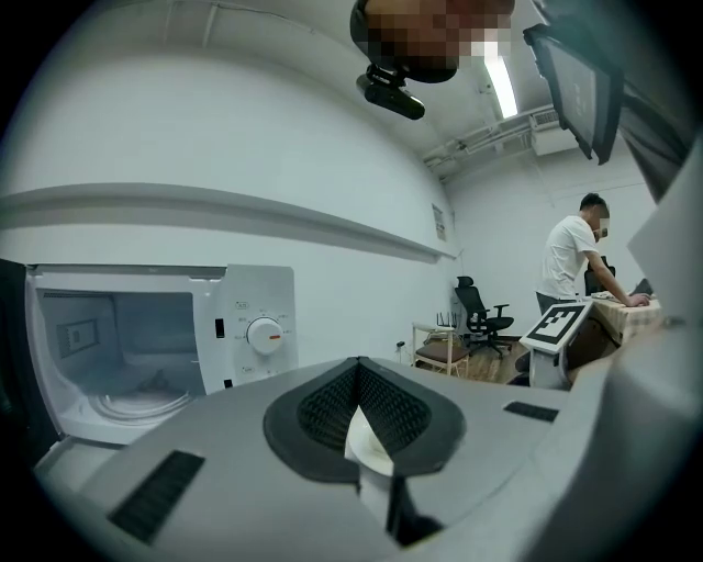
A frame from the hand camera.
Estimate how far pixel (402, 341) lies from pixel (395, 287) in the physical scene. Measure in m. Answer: 0.566 metres
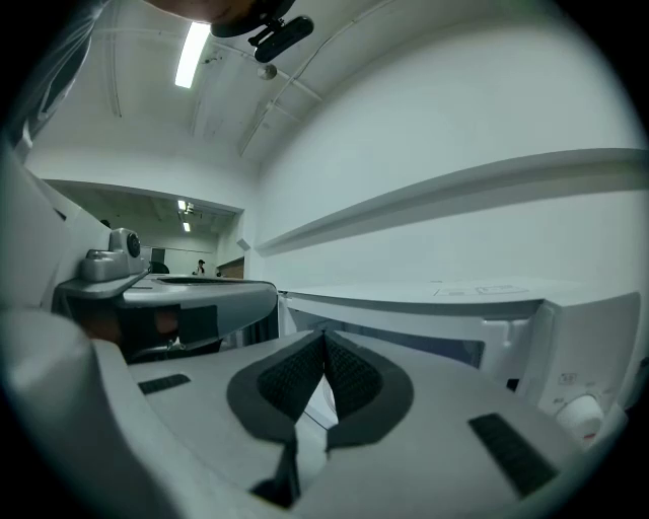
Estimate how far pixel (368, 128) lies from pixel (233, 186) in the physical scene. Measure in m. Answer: 2.117 metres
